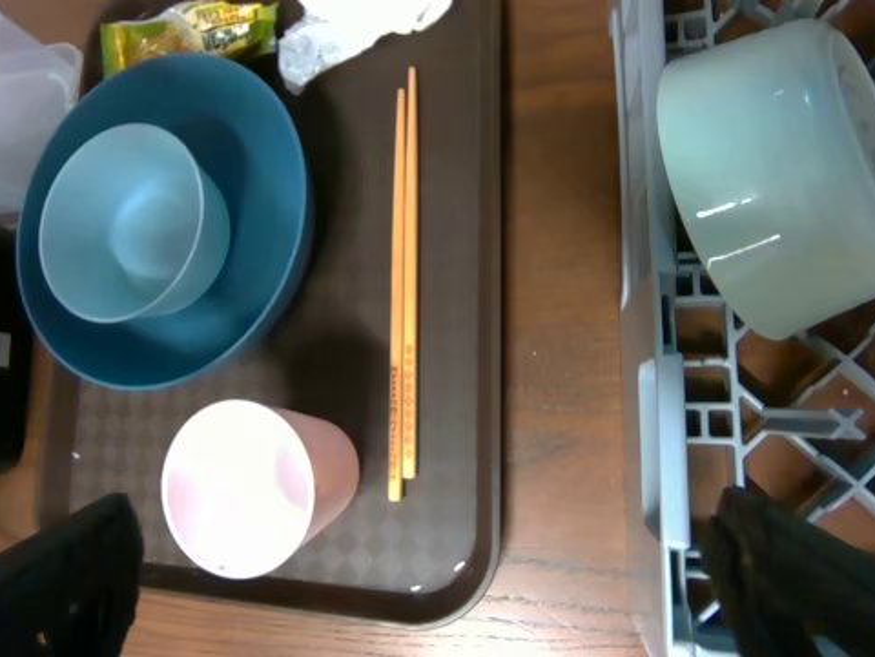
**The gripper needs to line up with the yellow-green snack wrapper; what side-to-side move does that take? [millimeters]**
left by 158 mm

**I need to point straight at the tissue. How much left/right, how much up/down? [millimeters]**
left by 47 mm, up by 87 mm

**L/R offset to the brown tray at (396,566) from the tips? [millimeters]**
left by 10 mm

